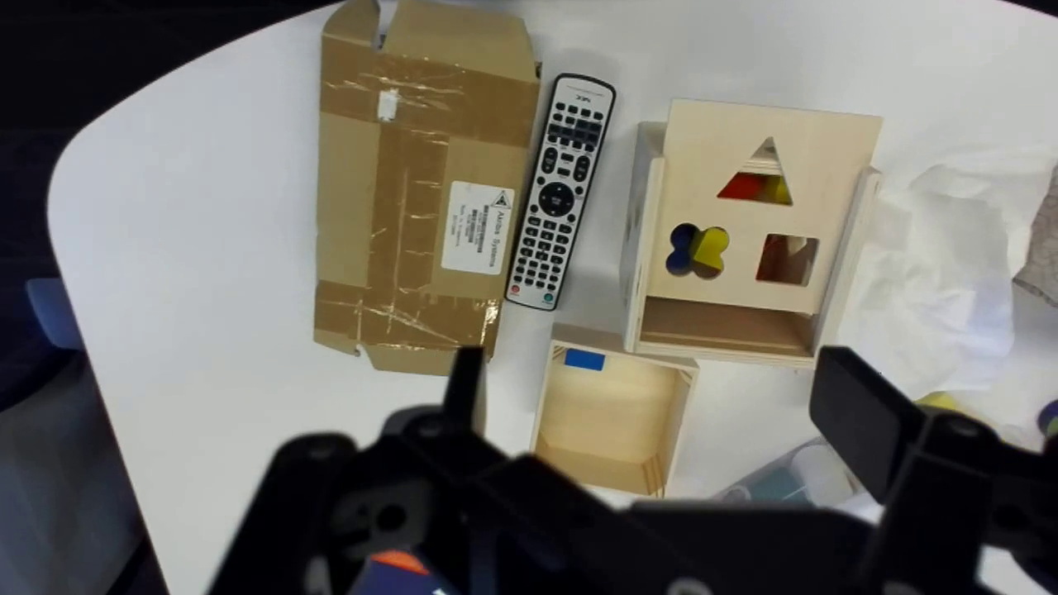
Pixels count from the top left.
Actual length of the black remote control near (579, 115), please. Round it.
Around 20 centimetres.
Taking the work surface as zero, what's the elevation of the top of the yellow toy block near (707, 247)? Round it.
Around 13 centimetres.
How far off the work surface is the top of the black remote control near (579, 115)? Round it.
Around 3 centimetres.
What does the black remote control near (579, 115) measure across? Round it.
Around 5 centimetres.
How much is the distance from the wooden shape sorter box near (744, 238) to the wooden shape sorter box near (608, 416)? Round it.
Around 27 centimetres.
